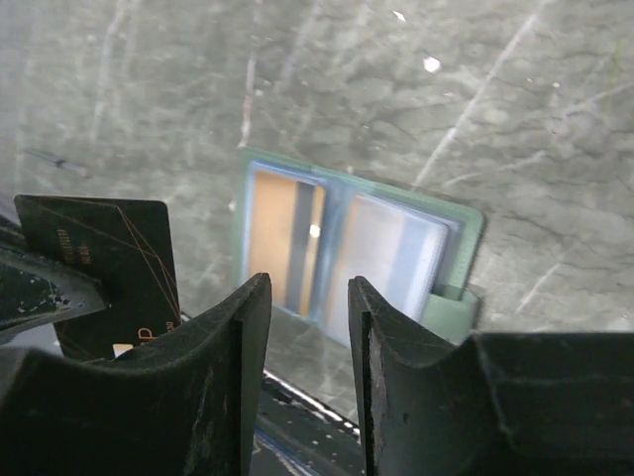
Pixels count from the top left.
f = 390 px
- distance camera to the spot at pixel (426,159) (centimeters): 19.8
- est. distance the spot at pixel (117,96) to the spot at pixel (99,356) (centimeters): 24.9
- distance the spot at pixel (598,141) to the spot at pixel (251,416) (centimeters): 16.8
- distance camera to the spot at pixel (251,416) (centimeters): 11.3
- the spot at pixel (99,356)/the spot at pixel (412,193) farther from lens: spot at pixel (412,193)
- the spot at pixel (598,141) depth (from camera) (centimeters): 15.8
